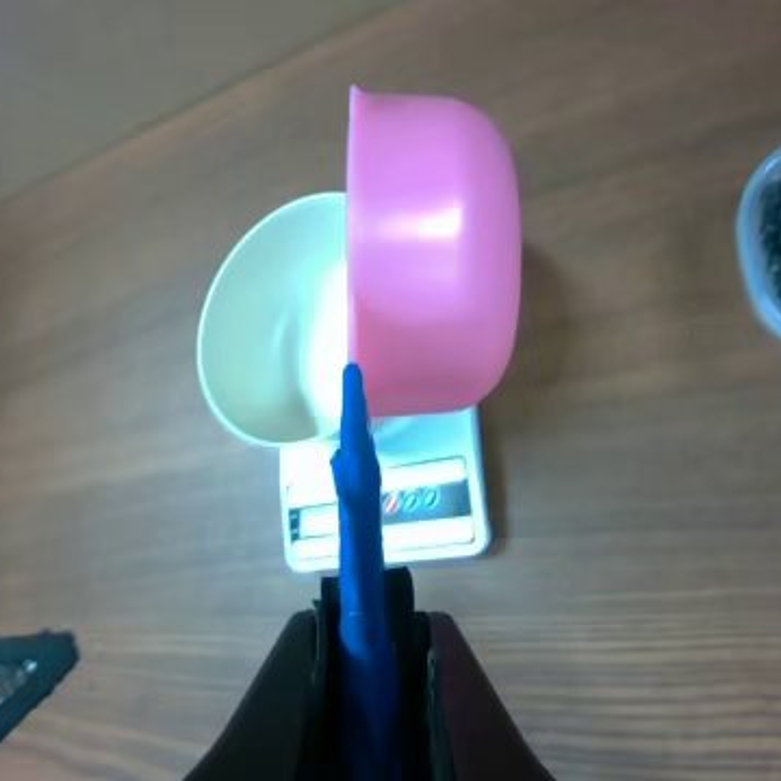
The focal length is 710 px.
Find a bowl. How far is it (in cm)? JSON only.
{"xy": [434, 252], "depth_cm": 13.0}
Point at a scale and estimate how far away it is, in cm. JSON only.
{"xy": [434, 517], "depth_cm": 45.3}
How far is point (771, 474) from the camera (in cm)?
38.1
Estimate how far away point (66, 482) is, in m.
0.67
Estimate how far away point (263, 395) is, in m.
0.49
